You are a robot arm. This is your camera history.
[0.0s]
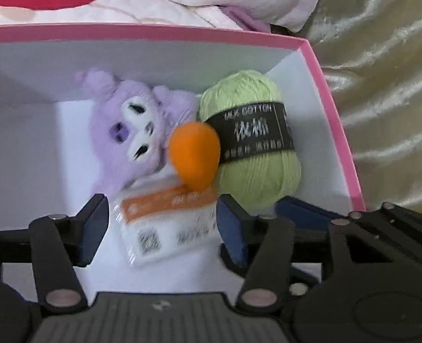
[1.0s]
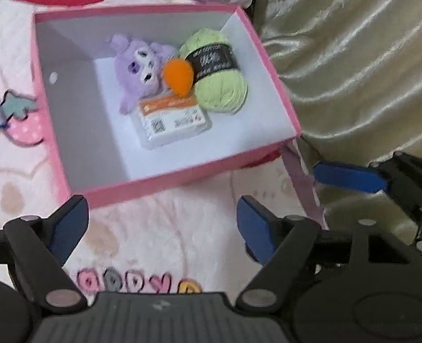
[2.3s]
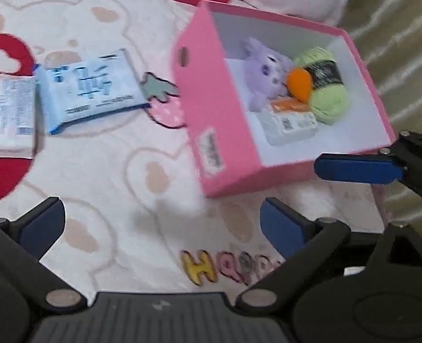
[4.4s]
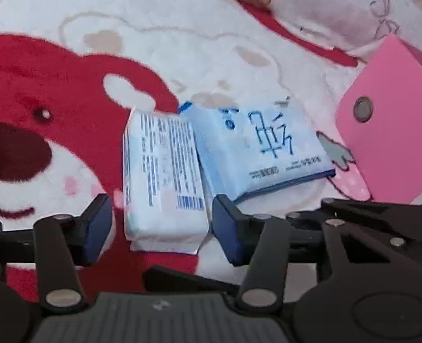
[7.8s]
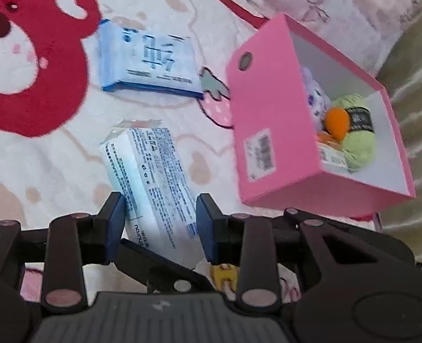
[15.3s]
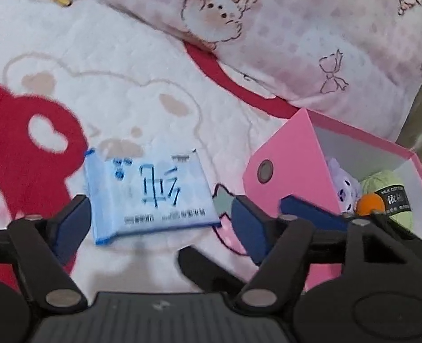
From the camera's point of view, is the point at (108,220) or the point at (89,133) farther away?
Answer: the point at (89,133)
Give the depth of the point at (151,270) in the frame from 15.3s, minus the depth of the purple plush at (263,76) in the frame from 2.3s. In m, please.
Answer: -0.188 m
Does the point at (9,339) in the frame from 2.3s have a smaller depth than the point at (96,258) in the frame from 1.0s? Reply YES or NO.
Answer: YES
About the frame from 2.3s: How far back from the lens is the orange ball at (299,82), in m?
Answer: 0.464 m
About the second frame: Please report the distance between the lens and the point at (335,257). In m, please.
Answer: 0.093 m
